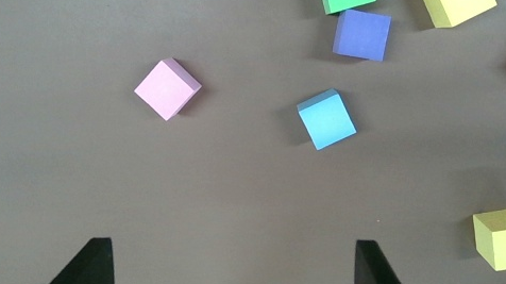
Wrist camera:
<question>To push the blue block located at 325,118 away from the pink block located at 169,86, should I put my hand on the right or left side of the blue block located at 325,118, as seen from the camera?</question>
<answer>left</answer>
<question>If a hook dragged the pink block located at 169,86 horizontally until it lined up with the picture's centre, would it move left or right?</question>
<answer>right</answer>
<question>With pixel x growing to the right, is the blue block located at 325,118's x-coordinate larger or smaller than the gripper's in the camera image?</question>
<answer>larger</answer>
